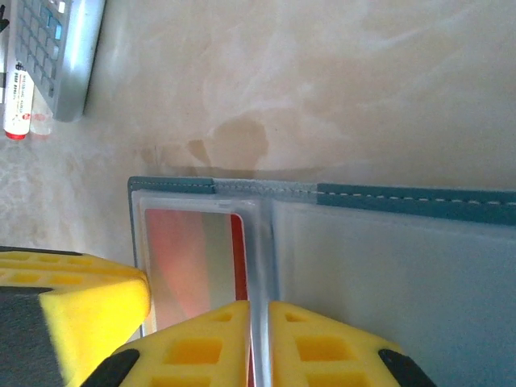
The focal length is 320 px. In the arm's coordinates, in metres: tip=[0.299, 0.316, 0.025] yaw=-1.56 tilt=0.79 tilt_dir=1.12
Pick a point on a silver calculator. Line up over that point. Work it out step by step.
Silver calculator: pixel (56, 30)
Going straight down, the gripper lands at: (284, 302)
Offset right in the image ≈ -0.124 m
Offset up in the image ≈ 0.109 m
Image right, in the arm's axes = (cos(yaw), sin(yaw)) = (cos(-1.56), sin(-1.56)) = (0.011, -1.000)
Image up, in the arm's axes = (-sin(yaw), cos(yaw)) = (1.000, 0.011)
Move = offset right × image right + offset up × image up = -0.124 × (0.011, -1.000) + 0.109 × (1.000, 0.011) = (0.108, 0.125) m
Goal = tip + move = (0.299, 0.316) + (0.108, 0.125) = (0.407, 0.441) m
Length of the move = √(0.108² + 0.125²) = 0.165 m
Lined up to begin with (within 0.02 m)? 0.165 ≥ 0.02, so no
